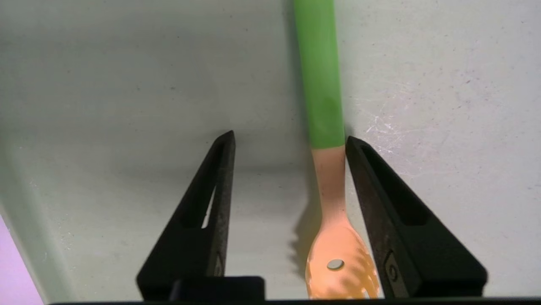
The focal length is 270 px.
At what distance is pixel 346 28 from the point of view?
109 mm

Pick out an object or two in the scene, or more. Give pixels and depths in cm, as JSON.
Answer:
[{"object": "green handle", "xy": [322, 85], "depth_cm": 10.4}]

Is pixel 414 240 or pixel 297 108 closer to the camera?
pixel 414 240

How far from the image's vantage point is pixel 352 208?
0.462 feet

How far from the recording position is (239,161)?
0.129 meters

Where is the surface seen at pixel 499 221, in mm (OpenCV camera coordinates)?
(127, 37, 148)

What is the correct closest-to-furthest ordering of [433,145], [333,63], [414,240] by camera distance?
[414,240]
[333,63]
[433,145]

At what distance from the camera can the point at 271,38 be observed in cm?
10.9

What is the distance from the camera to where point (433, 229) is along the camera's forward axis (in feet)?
0.274

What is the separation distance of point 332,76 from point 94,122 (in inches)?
4.05

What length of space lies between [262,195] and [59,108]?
98 millimetres

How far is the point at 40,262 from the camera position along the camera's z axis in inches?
5.71

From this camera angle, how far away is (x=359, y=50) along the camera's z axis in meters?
0.112

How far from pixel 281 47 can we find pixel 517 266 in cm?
18.8

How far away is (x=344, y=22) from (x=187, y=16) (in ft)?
0.202

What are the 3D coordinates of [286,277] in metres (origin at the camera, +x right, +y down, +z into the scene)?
(0.010, 0.072, 0.158)

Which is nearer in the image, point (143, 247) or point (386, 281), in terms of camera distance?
point (386, 281)

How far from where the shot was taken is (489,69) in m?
0.117
